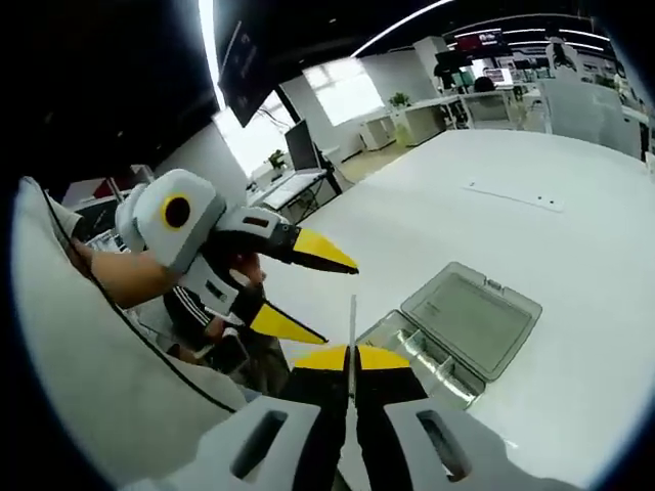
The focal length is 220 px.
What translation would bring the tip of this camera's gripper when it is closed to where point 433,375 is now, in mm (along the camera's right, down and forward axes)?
(80, 74, 52)

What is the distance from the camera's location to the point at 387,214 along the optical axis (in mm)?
575

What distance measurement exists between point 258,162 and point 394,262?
4.136 meters

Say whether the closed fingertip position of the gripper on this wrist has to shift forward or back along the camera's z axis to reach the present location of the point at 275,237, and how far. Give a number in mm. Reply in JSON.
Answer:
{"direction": "forward", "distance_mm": 28}

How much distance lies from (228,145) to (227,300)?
4441 mm

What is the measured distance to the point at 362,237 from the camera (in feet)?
1.766

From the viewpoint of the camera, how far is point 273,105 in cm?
344.5

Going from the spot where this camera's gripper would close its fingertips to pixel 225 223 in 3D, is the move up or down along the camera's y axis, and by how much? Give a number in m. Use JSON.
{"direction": "up", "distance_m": 0.077}

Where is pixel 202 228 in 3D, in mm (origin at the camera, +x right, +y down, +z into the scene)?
(-115, -16, 148)

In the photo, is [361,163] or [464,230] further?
[361,163]

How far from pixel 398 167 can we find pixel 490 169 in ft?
1.327

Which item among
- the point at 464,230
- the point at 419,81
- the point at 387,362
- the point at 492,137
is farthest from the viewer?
the point at 419,81

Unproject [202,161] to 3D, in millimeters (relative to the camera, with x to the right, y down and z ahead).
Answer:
(-2786, -1728, 3336)

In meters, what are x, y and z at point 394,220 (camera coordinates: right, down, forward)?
(0.128, -0.072, 0.534)

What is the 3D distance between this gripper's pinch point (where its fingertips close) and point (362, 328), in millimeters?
213

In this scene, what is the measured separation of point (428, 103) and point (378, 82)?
6.323ft

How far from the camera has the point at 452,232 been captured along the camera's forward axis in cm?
39.7

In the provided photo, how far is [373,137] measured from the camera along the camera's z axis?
13.686 ft

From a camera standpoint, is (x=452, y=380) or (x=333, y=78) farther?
(x=333, y=78)

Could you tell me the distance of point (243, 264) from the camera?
18.9cm

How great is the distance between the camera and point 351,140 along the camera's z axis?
14.503 ft

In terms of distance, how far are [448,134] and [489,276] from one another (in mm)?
997

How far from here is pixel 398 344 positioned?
280 mm

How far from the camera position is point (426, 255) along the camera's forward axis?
388mm

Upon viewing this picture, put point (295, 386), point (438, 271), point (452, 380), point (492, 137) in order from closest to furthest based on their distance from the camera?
point (295, 386) → point (452, 380) → point (438, 271) → point (492, 137)

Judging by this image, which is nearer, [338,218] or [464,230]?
[464,230]

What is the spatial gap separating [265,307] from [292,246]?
0.155 feet
